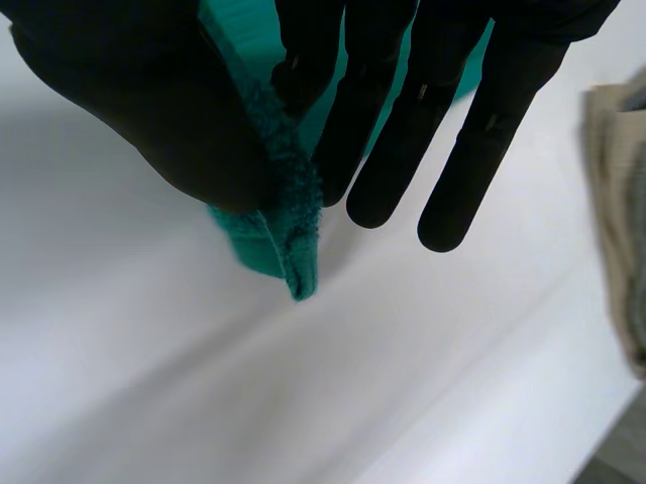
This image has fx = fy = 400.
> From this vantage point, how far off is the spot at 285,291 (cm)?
19.5 cm
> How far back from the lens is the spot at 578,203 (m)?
0.302 m
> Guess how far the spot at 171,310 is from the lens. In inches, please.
6.8 in
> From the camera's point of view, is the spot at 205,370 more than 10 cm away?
Yes
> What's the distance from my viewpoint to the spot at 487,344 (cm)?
25.2 cm
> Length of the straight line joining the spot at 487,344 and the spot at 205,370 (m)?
0.174 m
